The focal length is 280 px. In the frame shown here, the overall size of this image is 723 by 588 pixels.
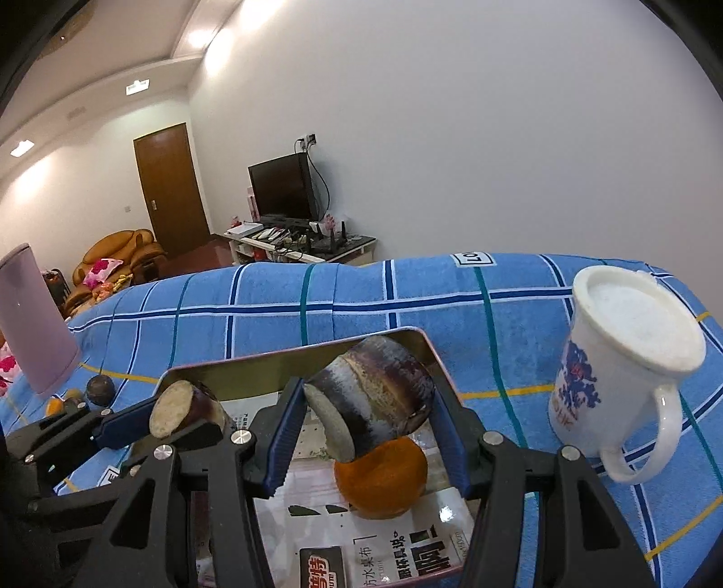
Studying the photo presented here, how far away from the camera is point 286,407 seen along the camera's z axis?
0.312 feet

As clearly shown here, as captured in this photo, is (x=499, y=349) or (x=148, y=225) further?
(x=148, y=225)

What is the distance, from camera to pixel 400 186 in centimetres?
125.0

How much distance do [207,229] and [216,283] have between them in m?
4.51

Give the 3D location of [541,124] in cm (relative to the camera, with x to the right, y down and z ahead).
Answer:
(62.1, -65.8, 65.9)

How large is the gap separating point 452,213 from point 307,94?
1.20 m

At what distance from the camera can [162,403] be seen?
0.11 meters

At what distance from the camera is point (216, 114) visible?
222.4 centimetres

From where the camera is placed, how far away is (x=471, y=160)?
0.94 metres

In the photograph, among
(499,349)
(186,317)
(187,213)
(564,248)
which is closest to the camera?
(499,349)

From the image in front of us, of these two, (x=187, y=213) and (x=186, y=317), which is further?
(x=187, y=213)

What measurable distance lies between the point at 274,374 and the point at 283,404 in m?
0.10

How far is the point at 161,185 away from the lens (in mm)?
3032

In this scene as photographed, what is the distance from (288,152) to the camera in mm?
1704

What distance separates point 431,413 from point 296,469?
0.10 m

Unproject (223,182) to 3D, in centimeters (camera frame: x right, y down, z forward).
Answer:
(-172.0, -157.4, 280.2)

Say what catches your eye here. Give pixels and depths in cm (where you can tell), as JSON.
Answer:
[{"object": "white lidded mug", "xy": [628, 362]}, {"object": "orange", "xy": [382, 479], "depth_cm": 11.2}, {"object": "pink cylinder", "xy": [34, 321]}, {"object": "tin", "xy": [271, 357], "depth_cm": 18.4}]

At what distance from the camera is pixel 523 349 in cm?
19.5
